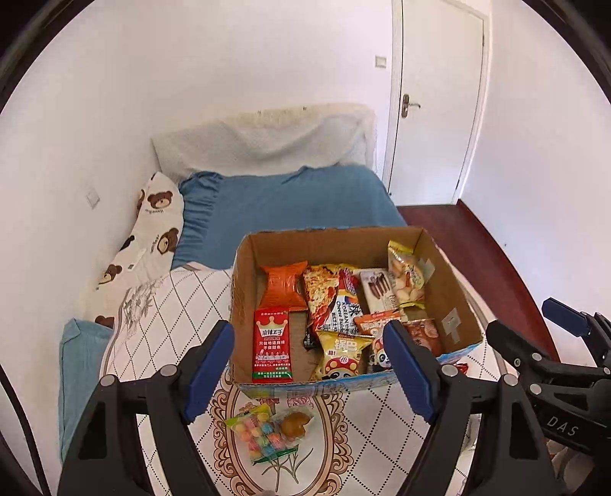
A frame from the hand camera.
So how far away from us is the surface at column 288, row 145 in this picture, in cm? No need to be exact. It's about 140 cm away.
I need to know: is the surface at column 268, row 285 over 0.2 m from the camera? Yep
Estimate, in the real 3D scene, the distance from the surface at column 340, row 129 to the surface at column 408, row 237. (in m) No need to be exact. It comes to 1.24 m.
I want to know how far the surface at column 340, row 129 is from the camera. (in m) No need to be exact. Maybe 1.36 m.
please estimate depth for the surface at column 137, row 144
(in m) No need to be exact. Somewhere near 1.08 m.
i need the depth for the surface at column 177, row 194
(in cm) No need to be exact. It's 126 cm away.
